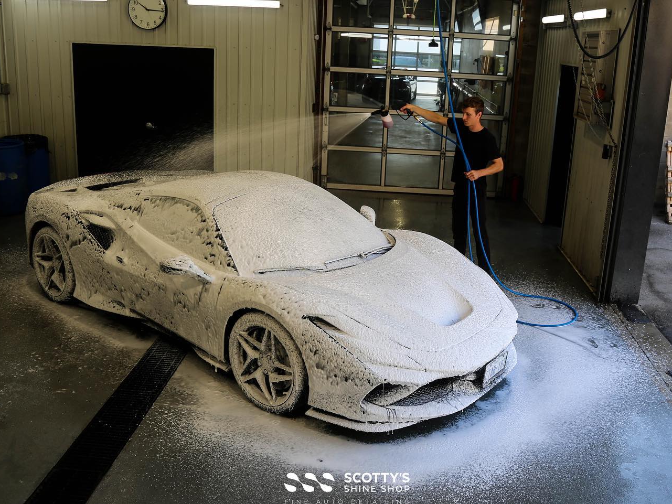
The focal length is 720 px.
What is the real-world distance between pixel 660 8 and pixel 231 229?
162 inches

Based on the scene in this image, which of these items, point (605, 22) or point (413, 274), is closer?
point (413, 274)

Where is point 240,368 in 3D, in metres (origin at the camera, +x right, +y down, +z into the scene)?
(-0.60, 0.73, 4.49)

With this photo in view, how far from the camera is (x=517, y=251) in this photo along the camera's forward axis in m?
8.25

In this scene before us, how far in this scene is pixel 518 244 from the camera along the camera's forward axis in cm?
856

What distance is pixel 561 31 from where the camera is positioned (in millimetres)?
9285

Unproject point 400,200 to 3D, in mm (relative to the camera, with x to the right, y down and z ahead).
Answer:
(966, -776, 10791)

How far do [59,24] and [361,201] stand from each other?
4.98m

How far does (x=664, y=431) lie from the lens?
436 centimetres

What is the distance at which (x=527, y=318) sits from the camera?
6132 mm

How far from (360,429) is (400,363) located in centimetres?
45

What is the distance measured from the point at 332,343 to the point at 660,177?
28.2ft

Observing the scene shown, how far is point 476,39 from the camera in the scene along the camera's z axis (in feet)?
35.7

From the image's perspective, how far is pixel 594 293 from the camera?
683cm

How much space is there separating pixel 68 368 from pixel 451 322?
8.59ft

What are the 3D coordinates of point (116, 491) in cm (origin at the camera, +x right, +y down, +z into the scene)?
(-110, 120, 361)

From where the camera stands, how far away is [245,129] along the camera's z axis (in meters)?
10.6

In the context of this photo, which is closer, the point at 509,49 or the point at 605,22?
the point at 605,22

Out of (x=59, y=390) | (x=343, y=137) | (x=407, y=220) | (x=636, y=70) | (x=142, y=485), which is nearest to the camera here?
(x=142, y=485)

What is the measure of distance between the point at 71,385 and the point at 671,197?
8.79 metres

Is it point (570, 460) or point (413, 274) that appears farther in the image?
point (413, 274)

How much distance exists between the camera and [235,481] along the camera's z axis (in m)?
3.72

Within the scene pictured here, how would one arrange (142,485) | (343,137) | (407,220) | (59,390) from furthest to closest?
(343,137) > (407,220) > (59,390) > (142,485)
